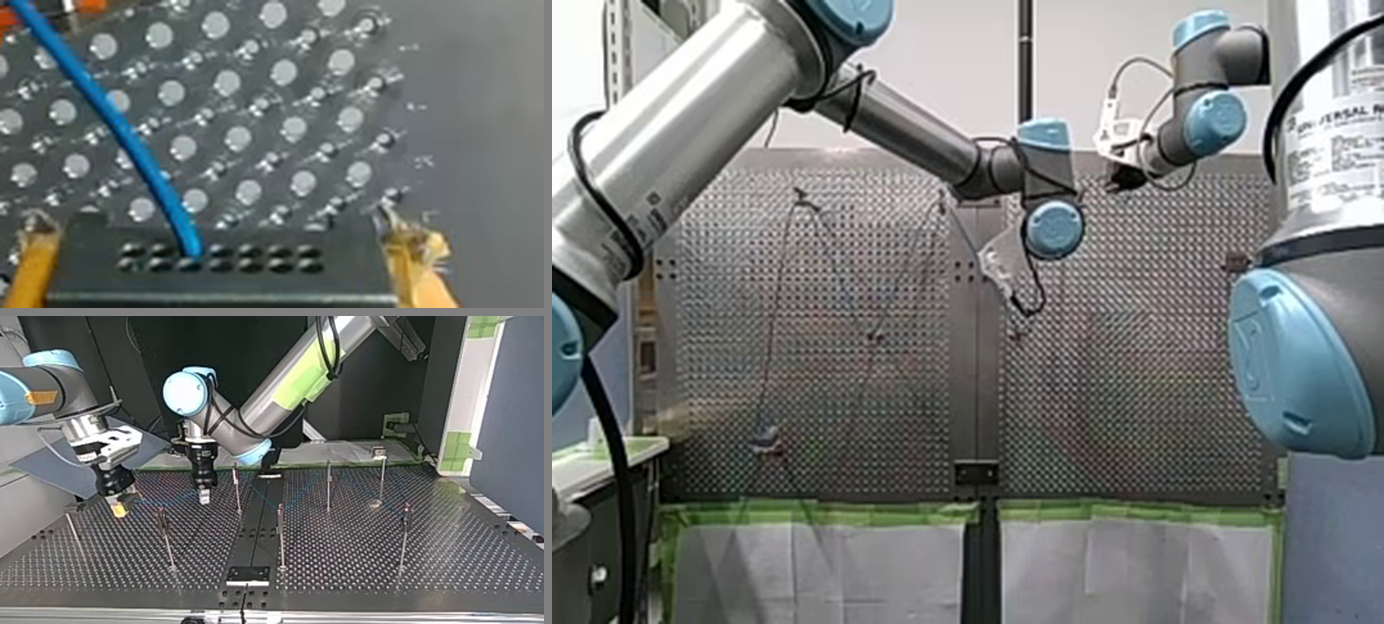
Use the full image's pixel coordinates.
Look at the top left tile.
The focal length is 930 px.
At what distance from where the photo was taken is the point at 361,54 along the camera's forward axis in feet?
1.127

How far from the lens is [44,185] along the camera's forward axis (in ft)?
1.129

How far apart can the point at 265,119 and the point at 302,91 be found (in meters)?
0.017

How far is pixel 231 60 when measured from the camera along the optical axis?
34.0cm

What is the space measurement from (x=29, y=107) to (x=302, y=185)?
4.08 inches

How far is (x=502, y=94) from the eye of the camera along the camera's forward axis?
34.9cm

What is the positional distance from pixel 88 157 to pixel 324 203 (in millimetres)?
89

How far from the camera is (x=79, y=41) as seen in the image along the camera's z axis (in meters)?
0.335

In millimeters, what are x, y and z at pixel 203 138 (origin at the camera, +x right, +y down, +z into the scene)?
(-25, -6, 341)

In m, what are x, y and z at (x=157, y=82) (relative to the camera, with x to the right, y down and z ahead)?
(-0.041, -0.026, 0.338)

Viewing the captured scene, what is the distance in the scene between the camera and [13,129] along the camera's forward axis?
0.341 metres

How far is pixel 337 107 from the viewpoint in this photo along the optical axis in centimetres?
34.4

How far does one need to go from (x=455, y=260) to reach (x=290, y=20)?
112 millimetres

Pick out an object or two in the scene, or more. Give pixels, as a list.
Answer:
- black connector (219, 294)

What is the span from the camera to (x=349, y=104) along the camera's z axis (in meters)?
0.344
